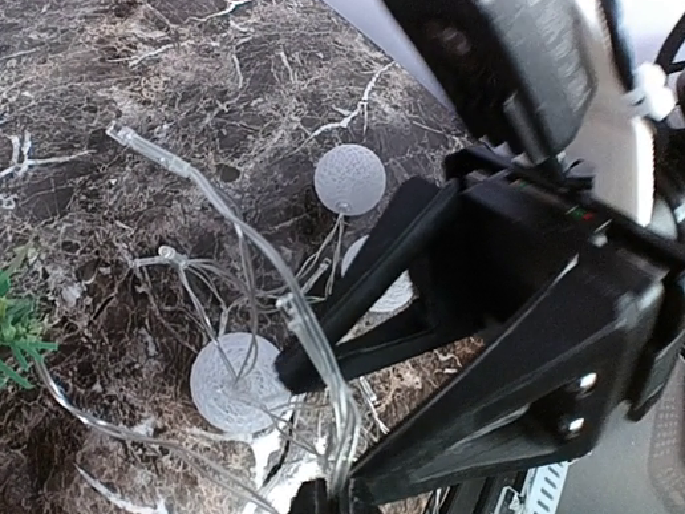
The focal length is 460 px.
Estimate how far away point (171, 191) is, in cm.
27.5
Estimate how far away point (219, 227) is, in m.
0.28
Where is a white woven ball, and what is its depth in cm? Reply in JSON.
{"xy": [351, 179], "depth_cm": 31.2}
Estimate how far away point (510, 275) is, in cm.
13.2
